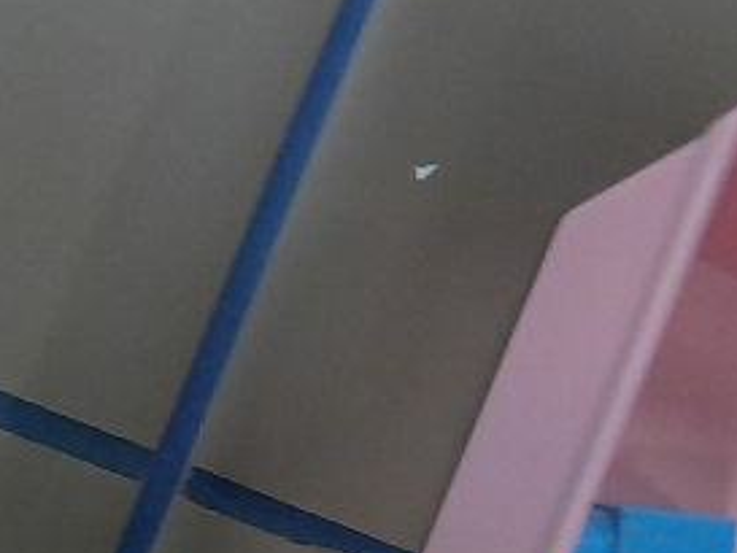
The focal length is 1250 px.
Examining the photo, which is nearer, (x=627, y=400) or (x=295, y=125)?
(x=627, y=400)

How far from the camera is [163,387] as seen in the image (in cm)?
36.9

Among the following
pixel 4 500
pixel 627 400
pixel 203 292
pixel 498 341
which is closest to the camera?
pixel 627 400

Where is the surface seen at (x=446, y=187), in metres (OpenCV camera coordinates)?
(0.024, -0.027, 0.402)

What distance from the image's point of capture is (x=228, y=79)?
38.5 cm

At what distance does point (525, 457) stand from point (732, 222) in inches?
4.04

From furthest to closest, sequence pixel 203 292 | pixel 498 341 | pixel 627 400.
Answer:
pixel 498 341 → pixel 203 292 → pixel 627 400

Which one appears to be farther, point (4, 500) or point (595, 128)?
point (595, 128)

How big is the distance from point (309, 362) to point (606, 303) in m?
0.095

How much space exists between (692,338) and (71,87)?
21.2 centimetres

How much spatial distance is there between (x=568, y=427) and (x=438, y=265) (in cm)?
9.4

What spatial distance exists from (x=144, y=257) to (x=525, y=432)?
12.2cm

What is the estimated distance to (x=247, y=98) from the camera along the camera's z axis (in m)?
0.386

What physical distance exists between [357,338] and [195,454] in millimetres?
62

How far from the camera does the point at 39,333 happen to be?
36.0cm

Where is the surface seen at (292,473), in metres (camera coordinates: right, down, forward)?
(-0.023, 0.060, 0.378)

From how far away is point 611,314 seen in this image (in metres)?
0.328

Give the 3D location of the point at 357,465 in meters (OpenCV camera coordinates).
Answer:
(-0.003, 0.058, 0.384)

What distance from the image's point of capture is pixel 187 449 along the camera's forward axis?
369 millimetres

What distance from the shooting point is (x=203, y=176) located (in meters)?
0.379

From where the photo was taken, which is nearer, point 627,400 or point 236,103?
point 627,400

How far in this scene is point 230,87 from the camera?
0.385 metres

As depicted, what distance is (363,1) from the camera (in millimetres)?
400
